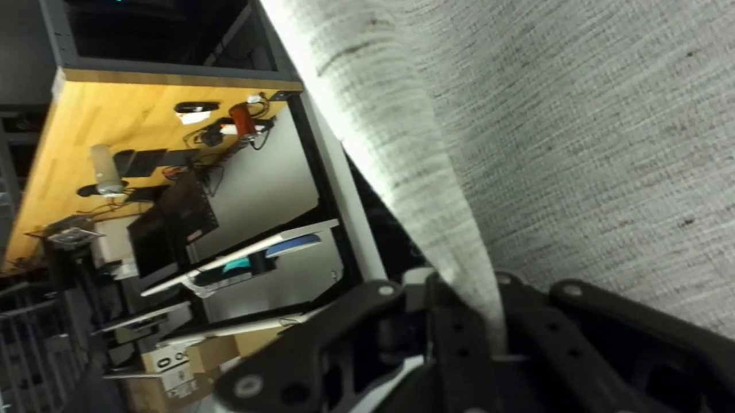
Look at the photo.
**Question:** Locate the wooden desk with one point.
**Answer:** (143,108)

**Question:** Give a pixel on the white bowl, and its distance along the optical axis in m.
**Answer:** I can't tell, because I don't see any white bowl.

